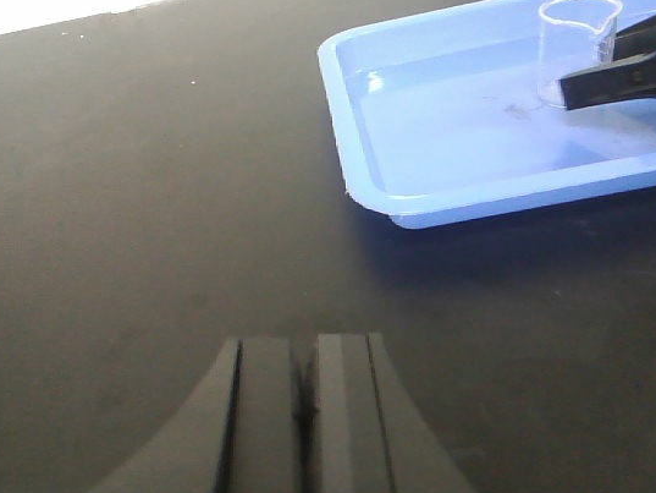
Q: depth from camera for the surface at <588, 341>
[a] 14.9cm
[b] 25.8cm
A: [b]
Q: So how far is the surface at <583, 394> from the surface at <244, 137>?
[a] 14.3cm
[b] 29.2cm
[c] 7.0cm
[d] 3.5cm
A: [b]
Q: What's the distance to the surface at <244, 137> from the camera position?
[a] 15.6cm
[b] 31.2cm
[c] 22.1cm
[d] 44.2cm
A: [d]
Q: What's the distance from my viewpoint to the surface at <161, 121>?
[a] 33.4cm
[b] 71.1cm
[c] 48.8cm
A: [c]
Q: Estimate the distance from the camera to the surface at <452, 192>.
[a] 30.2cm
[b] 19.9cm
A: [a]
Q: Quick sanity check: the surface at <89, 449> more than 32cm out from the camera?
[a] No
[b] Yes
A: [a]
